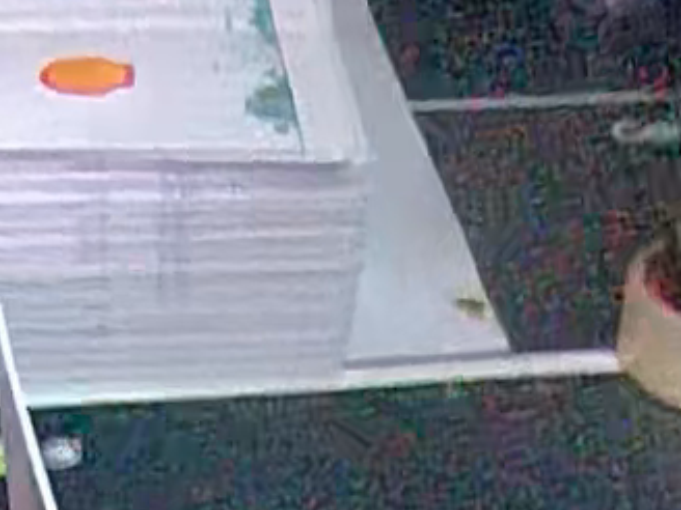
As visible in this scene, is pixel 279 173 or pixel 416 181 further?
pixel 416 181

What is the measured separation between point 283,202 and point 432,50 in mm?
563

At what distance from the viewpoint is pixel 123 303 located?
636 millimetres

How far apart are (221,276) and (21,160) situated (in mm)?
108

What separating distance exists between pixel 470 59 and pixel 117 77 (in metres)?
0.530

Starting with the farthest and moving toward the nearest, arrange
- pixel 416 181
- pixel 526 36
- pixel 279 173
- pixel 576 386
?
pixel 526 36
pixel 416 181
pixel 576 386
pixel 279 173

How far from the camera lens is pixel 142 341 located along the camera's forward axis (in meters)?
0.649

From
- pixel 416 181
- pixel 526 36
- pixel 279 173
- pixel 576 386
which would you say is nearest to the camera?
pixel 279 173

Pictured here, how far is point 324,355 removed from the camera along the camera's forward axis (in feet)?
2.195

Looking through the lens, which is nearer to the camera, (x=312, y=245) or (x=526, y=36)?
(x=312, y=245)

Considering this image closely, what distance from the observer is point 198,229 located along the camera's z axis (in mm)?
615

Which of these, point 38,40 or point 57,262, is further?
point 38,40

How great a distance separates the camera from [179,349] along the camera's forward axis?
25.73 inches

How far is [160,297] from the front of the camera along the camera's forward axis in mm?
637

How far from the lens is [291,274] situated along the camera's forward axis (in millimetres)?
637

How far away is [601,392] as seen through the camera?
26.60 inches

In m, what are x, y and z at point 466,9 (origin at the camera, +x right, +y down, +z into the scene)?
(0.100, -0.196, 1.112)

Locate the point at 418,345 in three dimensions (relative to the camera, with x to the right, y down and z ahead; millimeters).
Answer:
(40, 46, 707)

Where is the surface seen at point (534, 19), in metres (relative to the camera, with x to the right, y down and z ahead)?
(0.151, -0.183, 1.088)

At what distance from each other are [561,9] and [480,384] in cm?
46.9

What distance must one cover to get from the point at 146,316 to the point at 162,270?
27mm

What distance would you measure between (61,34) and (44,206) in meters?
0.128

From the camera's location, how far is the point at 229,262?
2.063ft
